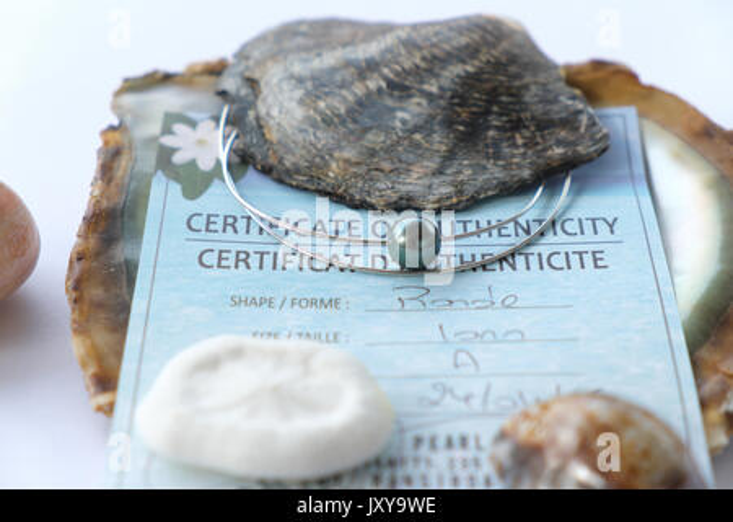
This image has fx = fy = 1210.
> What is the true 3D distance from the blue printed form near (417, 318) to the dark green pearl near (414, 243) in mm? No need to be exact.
15mm.
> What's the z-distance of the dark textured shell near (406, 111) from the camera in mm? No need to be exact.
249mm.
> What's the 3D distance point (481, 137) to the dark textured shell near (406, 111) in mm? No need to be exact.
16mm.
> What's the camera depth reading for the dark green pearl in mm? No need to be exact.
229mm.
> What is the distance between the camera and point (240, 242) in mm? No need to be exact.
239mm.
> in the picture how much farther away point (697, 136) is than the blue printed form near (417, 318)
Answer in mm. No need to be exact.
36mm.
